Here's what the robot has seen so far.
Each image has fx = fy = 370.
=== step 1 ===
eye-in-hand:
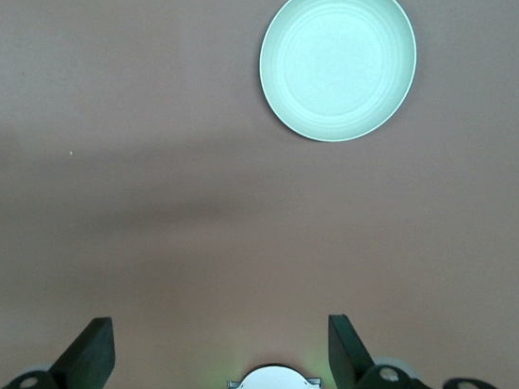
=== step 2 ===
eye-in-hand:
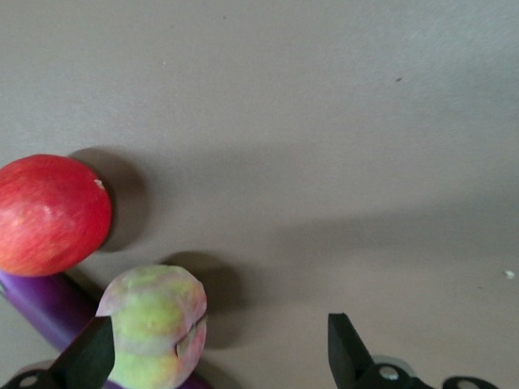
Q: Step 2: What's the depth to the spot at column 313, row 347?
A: Maybe 26.4 centimetres.
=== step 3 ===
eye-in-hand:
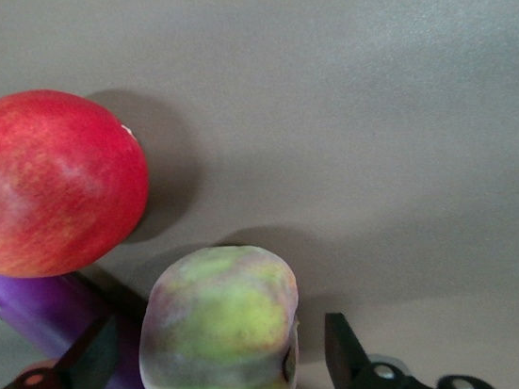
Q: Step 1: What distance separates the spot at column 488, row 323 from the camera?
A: 68.1 centimetres or so.
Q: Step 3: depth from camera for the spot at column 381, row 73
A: Looks like 16.3 centimetres.
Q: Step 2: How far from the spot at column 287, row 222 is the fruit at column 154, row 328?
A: Straight line: 10.6 centimetres.
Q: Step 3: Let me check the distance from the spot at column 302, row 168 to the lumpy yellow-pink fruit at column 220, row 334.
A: Approximately 8.6 centimetres.
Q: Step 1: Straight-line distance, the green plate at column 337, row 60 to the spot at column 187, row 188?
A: ~31.1 centimetres
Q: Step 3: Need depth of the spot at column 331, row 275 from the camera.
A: Around 18.6 centimetres.
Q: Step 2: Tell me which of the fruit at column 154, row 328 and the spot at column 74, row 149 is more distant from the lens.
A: My answer is the spot at column 74, row 149.
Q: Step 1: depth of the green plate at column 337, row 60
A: I'd say 54.4 centimetres.
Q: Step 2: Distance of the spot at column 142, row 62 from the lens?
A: Roughly 23.5 centimetres.
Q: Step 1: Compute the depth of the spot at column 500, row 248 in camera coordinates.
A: I'd estimate 63.5 centimetres.
